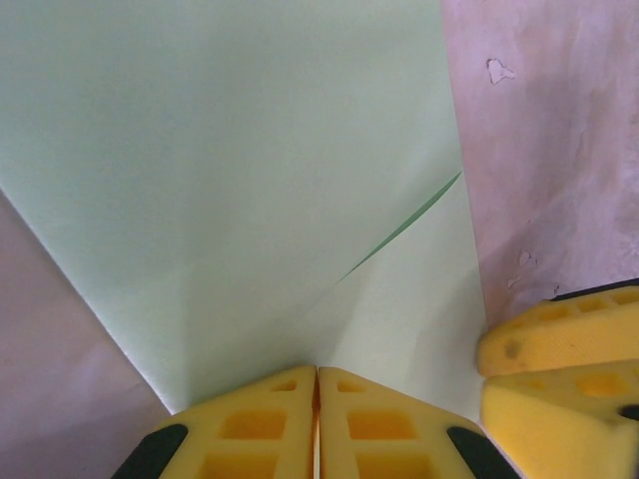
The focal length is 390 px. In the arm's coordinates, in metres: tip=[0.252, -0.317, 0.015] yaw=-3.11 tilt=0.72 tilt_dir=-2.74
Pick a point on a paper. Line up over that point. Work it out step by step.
Paper: pixel (210, 157)
Spot straight below the gripper: (312, 383)
Gap right in the image ~ -0.023 m
Gap up in the image ~ 0.053 m
Image right, in the arm's axes = (cos(yaw), sin(yaw)) = (cos(-3.11), sin(-3.11)) = (-1.000, -0.032)
Image up, in the arm's axes = (-sin(yaw), cos(yaw)) = (0.032, -1.000)
Move = gap right * image right + gap up * image up = -0.023 * (-1.000, -0.032) + 0.053 * (0.032, -1.000) = (0.025, -0.052) m
Goal = tip + move = (0.252, -0.317) + (0.025, -0.052) = (0.277, -0.369) m
Length of the move = sqrt(0.025**2 + (-0.052)**2) = 0.058 m
Lined up before moving (within 0.02 m)? 0.058 >= 0.02, so no
